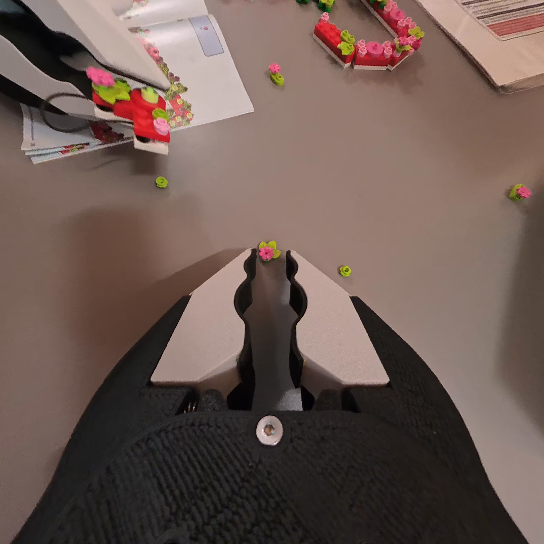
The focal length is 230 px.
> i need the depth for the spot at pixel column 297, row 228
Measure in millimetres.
168 mm
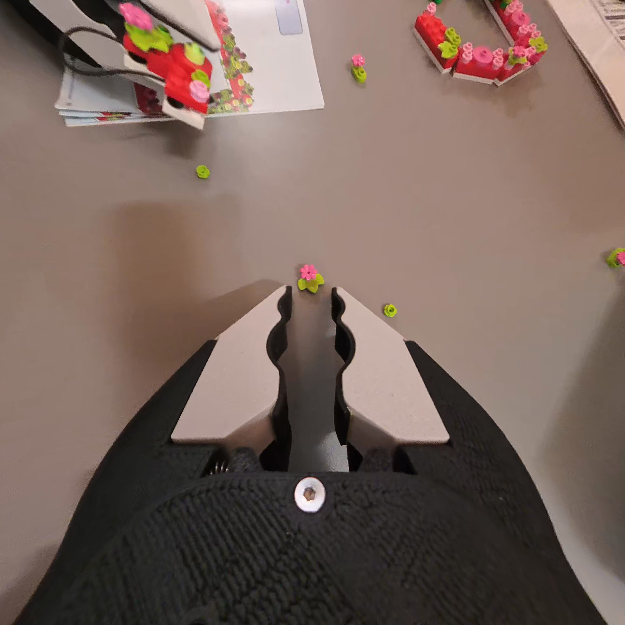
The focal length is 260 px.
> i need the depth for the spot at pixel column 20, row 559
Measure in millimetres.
118 mm
